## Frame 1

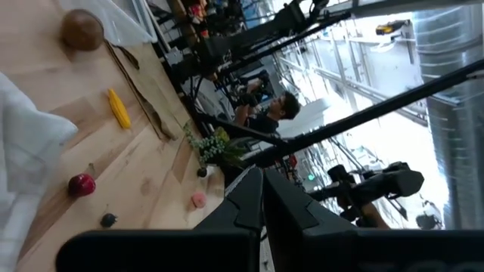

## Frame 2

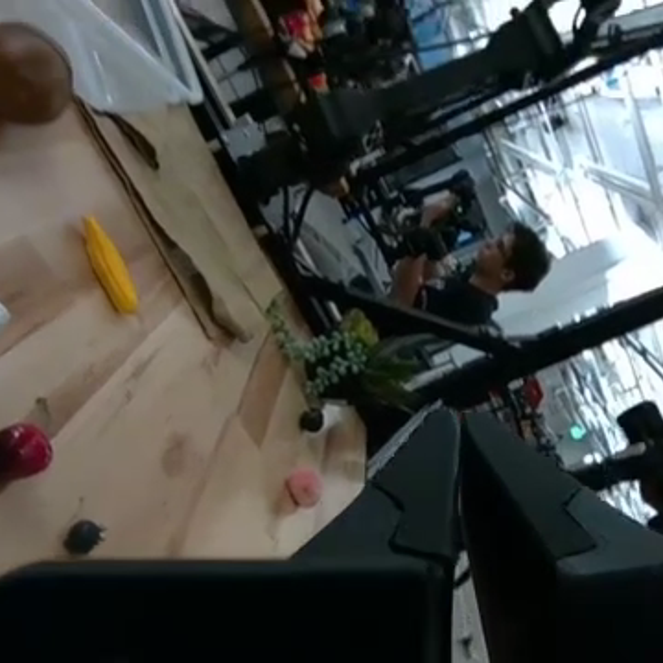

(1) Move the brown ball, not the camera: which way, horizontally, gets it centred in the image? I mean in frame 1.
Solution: Right.
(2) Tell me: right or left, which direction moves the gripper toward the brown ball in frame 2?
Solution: Left.
